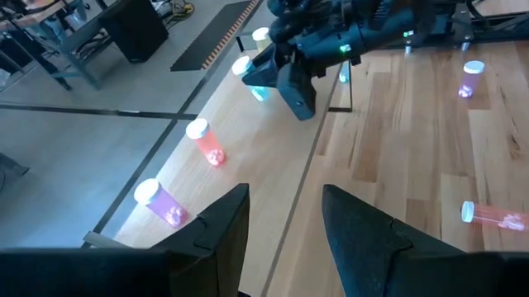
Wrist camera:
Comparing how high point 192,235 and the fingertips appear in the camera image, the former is lower.
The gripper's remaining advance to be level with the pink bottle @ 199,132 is 19.2 cm.
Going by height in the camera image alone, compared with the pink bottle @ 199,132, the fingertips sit lower.
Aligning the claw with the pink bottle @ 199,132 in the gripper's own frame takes 8.5 cm to the left and 2.8 cm down.
